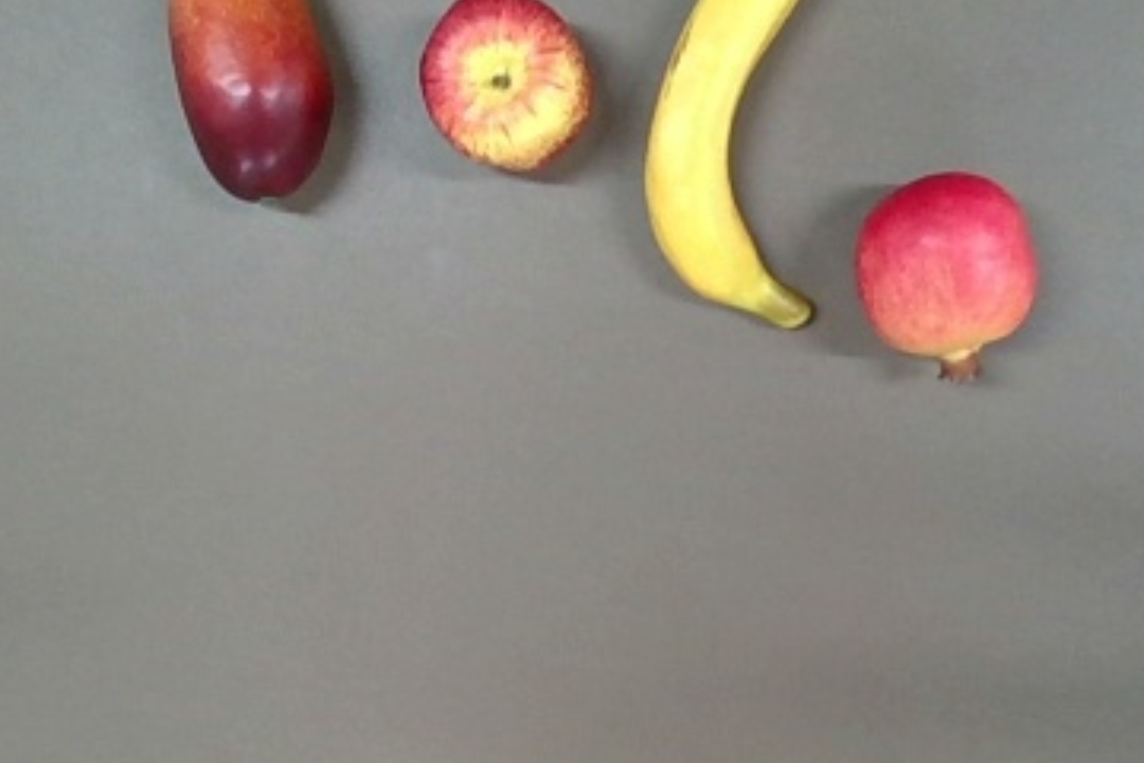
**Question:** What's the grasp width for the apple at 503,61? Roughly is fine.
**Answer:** Roughly 3 inches.

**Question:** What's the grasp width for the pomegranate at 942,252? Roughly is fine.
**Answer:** Roughly 3 inches.

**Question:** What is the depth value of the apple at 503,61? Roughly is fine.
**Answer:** Roughly 20 inches.

